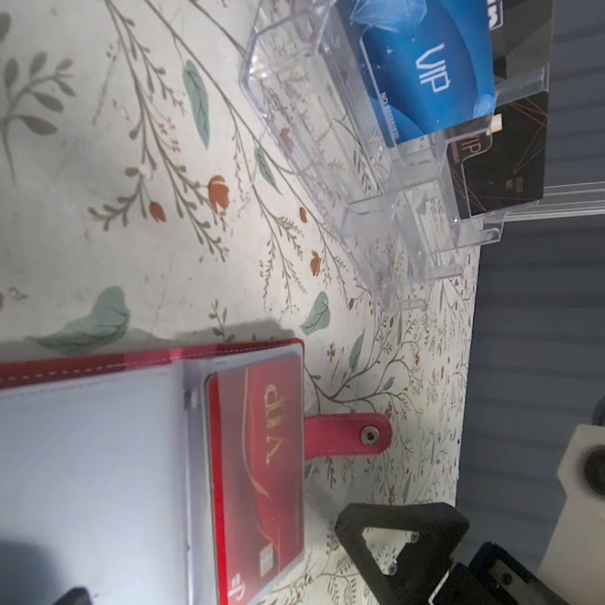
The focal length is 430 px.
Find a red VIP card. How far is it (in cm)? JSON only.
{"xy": [254, 398], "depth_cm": 15.7}
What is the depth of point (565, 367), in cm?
70.7
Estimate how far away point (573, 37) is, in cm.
48.3
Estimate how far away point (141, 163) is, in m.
0.124
